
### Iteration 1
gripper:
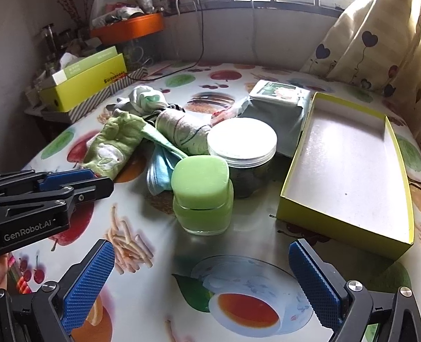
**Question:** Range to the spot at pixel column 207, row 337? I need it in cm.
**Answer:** 12.4

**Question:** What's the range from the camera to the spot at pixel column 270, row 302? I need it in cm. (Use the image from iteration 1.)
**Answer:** 14.2

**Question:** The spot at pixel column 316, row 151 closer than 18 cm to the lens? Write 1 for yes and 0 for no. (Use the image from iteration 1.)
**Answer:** 0


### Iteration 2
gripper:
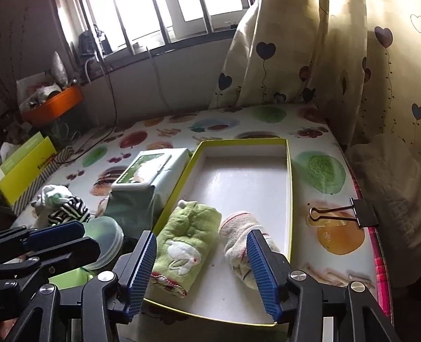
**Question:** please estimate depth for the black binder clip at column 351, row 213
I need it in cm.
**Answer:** 22.5

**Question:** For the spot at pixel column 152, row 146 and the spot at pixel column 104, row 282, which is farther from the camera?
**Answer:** spot at pixel column 152, row 146

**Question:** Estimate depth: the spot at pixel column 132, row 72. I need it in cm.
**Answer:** 63.1

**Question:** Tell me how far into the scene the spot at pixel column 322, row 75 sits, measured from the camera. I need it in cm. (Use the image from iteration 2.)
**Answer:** 47.4

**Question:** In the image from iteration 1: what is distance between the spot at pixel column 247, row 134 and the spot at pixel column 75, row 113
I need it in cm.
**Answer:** 45.5

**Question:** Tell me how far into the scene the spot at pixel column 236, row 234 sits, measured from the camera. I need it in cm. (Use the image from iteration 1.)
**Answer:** 19.5

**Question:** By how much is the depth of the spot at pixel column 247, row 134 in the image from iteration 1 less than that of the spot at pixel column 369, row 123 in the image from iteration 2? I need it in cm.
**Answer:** 32.2

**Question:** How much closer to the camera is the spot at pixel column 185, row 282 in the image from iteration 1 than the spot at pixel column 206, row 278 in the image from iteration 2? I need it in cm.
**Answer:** 4.3

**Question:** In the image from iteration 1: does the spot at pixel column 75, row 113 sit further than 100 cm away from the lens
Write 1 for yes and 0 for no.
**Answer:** 0

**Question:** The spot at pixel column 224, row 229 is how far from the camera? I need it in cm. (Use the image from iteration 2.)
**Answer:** 20.6

